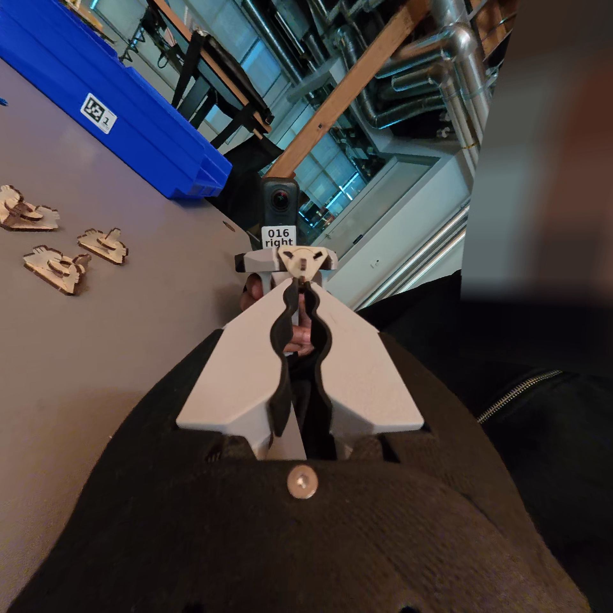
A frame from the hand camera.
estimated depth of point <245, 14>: 4.71 metres.
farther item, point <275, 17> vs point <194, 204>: Point <275, 17>.
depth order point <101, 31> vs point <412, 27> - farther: Point <101, 31>.
